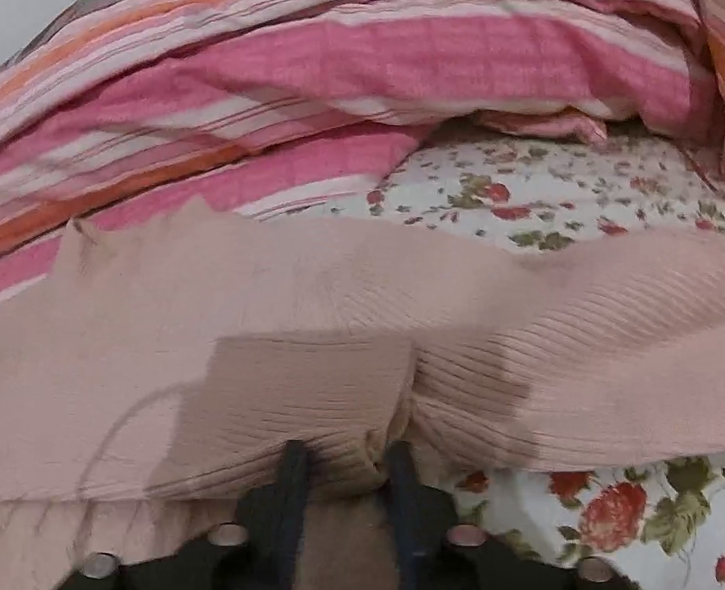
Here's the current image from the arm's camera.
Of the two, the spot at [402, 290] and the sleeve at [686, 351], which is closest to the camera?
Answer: Looking at the spot at [402, 290] and the sleeve at [686, 351], the camera sits closer to the sleeve at [686, 351].
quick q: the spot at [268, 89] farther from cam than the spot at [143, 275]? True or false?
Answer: True
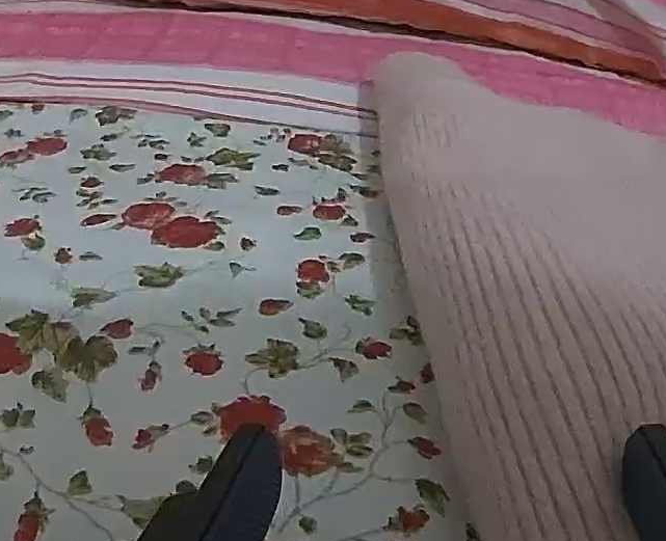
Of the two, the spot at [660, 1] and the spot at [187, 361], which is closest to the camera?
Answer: Looking at the spot at [660, 1] and the spot at [187, 361], the camera sits closer to the spot at [187, 361].
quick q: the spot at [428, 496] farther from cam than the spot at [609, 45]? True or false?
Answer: False
